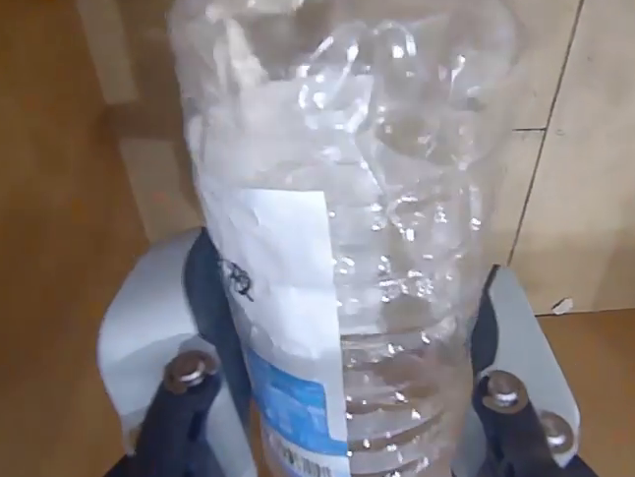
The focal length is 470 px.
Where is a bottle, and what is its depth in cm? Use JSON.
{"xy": [346, 52], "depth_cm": 6.7}
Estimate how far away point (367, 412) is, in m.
0.103
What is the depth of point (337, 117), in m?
0.070
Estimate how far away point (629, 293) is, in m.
0.269
